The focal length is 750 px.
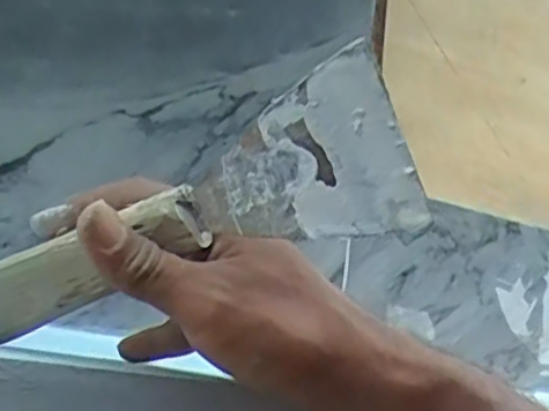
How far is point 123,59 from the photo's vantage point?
605mm

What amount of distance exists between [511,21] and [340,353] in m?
0.768

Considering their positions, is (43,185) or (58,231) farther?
(43,185)

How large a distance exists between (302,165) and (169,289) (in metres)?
0.068

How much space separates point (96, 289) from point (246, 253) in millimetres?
69

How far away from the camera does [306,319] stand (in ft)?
0.935

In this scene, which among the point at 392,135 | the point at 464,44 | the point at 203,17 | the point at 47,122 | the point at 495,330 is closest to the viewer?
the point at 392,135

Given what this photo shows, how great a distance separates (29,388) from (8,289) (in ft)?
0.195

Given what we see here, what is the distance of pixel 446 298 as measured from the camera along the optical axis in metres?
0.735

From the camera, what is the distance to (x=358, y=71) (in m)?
0.275

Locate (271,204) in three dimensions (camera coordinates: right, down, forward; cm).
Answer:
(-0.1, 0.0, 29.0)

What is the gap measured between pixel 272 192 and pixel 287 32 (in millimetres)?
395

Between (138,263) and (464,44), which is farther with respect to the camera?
(464,44)

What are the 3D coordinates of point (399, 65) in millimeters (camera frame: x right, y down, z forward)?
(142, -160, 855)

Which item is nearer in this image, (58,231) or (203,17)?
(58,231)

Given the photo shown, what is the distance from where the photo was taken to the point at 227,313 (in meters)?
0.277

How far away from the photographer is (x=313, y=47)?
67.6 cm

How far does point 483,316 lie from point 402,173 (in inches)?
20.71

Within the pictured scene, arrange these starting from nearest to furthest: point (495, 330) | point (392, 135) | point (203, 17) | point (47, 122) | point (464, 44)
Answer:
1. point (392, 135)
2. point (47, 122)
3. point (203, 17)
4. point (495, 330)
5. point (464, 44)

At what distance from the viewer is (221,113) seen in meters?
0.629

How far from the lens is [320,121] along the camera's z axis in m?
0.280

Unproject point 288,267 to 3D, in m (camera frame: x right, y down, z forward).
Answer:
(0.005, 0.025, 0.297)

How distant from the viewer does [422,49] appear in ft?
2.866
